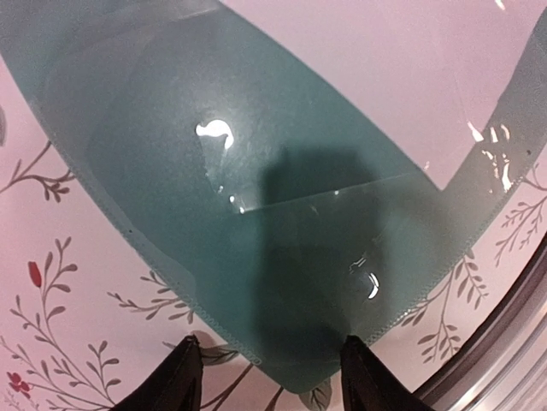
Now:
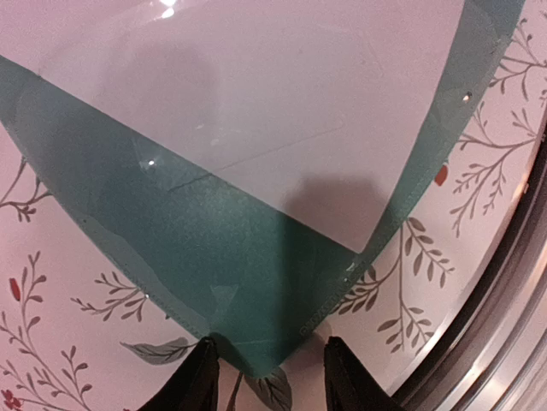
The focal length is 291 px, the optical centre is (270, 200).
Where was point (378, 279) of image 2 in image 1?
[428, 298]
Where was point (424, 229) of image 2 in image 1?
[473, 257]
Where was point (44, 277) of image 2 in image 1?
[74, 266]
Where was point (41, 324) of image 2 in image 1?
[65, 315]
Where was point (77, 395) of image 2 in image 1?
[101, 387]
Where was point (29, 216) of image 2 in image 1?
[59, 195]
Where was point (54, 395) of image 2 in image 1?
[72, 385]
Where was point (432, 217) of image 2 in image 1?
[481, 246]
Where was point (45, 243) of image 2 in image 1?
[78, 230]
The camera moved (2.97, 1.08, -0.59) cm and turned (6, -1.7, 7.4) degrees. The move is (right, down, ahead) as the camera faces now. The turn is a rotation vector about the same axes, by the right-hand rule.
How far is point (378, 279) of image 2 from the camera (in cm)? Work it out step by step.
Same point in image 1: (428, 298)
Lens distortion: too large to triangulate
Estimated depth: about 9.5 cm
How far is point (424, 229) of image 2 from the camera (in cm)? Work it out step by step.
Same point in image 1: (473, 257)
Lens distortion: too large to triangulate
Estimated depth: about 9.6 cm
